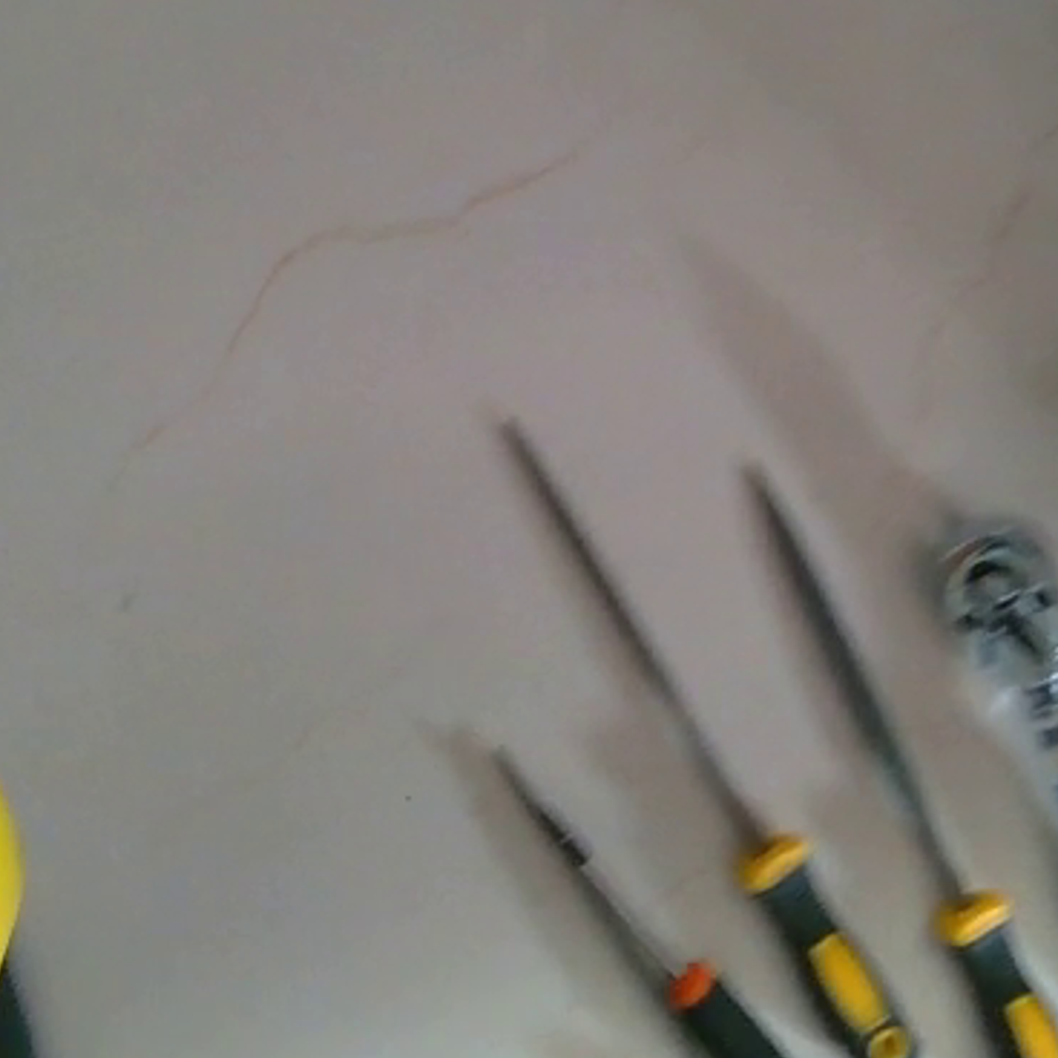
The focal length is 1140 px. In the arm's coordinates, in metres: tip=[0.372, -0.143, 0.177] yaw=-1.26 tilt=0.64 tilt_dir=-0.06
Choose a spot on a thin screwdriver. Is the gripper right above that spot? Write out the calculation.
Thin screwdriver: pixel (858, 1010)
Going straight down, the gripper lands at: (393, 666)
Error right in the image ≈ 0.101 m
Error up in the image ≈ -0.077 m
Image right, in the arm's axes = (cos(yaw), sin(yaw)) = (cos(-1.26), sin(-1.26)) = (0.306, -0.952)
Image up, in the arm's axes = (-sin(yaw), cos(yaw)) = (0.952, 0.306)
Move = error right × image right + error up × image up = 0.101 × (0.306, -0.952) + (-0.077) × (0.952, 0.306) = (-0.042, -0.120) m
New position = tip + move = (0.372, -0.143) + (-0.042, -0.120) = (0.330, -0.263) m
Length of the move = √((-0.042)² + (-0.120)²) = 0.127 m
Lined up (within 0.02 m)? 0.127 ≥ 0.02, so no
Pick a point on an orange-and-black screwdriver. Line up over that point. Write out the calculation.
Orange-and-black screwdriver: pixel (711, 1016)
Going straight down, the gripper lands at: (393, 666)
Error right in the image ≈ 0.068 m
Error up in the image ≈ -0.075 m
Image right, in the arm's axes = (cos(yaw), sin(yaw)) = (cos(-1.26), sin(-1.26)) = (0.306, -0.952)
Image up, in the arm's axes = (-sin(yaw), cos(yaw)) = (0.952, 0.306)
Move = error right × image right + error up × image up = 0.068 × (0.306, -0.952) + (-0.075) × (0.952, 0.306) = (-0.051, -0.088) m
New position = tip + move = (0.372, -0.143) + (-0.051, -0.088) = (0.321, -0.231) m
Length of the move = √((-0.051)² + (-0.088)²) = 0.102 m
Lined up to begin with (within 0.02 m)? 0.102 ≥ 0.02, so no
